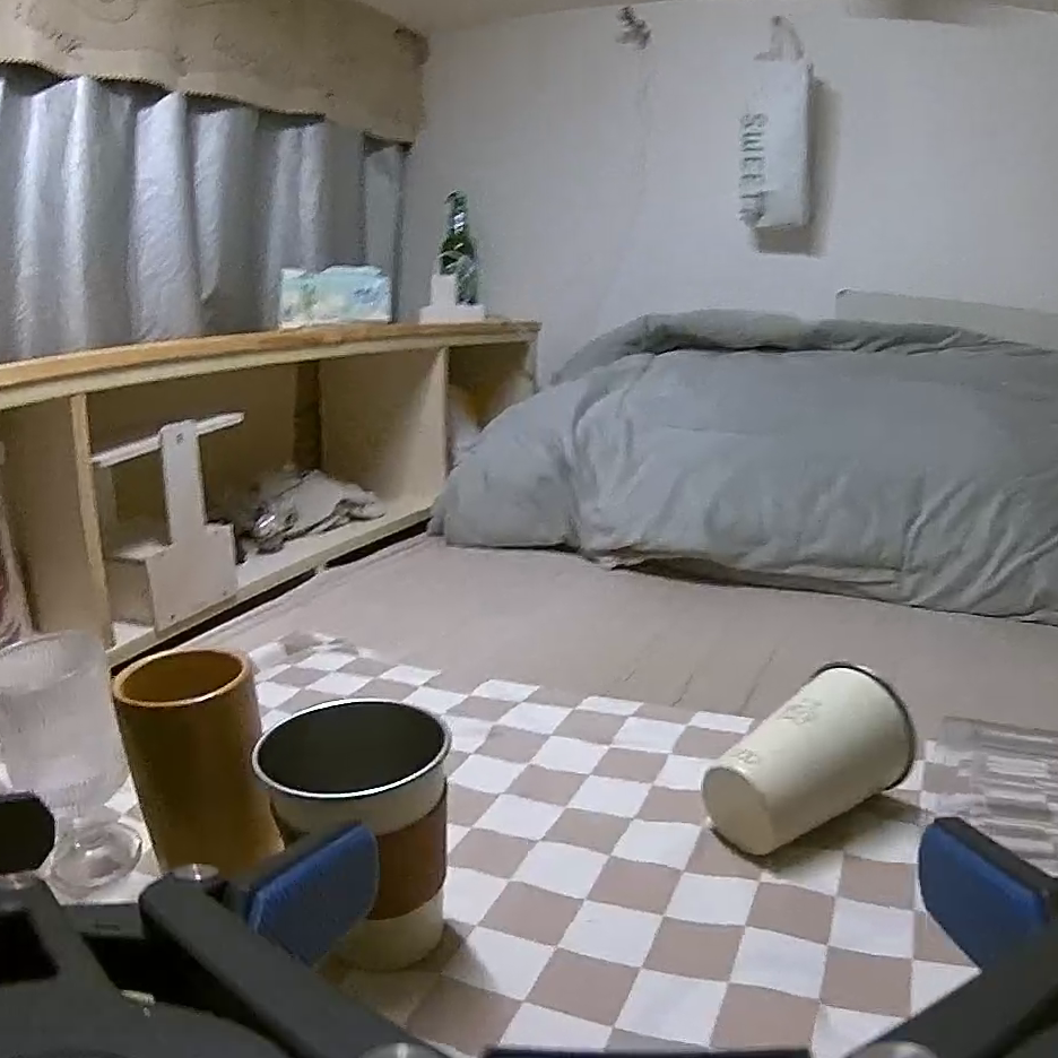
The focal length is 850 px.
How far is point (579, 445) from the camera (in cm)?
116.7
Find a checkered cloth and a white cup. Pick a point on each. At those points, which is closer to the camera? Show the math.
Checkered cloth: pixel (601, 920), depth ≈ 38.1 cm
White cup: pixel (840, 742), depth ≈ 43.6 cm
Depths: 38.1 < 43.6
Closer to the camera: checkered cloth
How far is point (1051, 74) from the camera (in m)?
1.130
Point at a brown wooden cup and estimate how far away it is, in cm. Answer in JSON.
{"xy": [187, 711], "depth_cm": 31.9}
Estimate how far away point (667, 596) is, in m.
1.078
